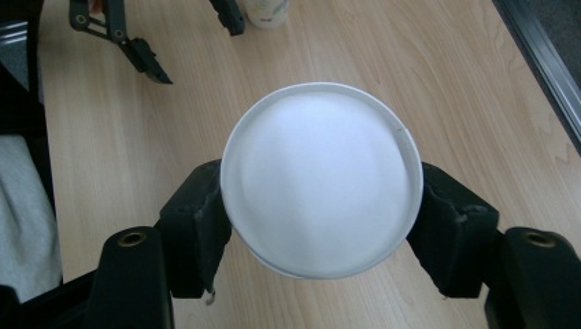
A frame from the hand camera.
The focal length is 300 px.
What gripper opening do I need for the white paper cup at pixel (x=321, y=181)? Roughly 2 inches
